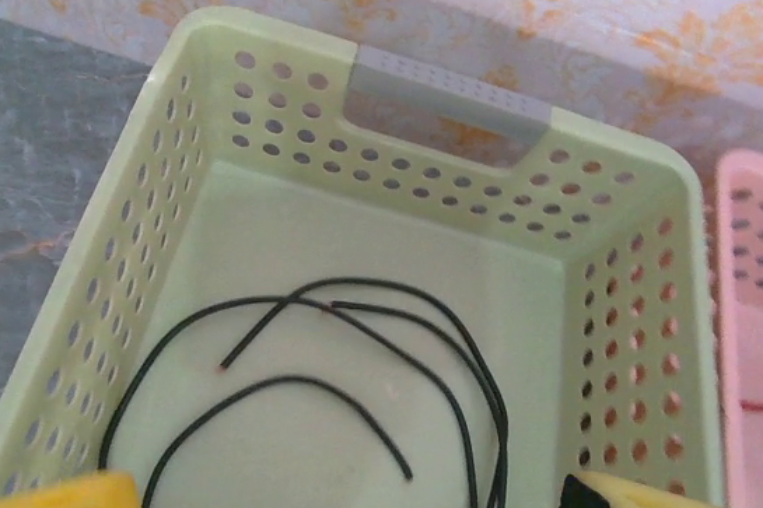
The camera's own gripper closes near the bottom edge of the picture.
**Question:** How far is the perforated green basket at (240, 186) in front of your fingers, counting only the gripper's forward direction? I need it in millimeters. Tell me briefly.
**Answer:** 193 millimetres from the fingertips.

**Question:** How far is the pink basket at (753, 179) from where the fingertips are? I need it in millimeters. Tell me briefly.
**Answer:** Looks like 234 millimetres.

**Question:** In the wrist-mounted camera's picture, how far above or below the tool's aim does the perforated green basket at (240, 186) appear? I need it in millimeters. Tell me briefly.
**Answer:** Target offset 5 millimetres up.

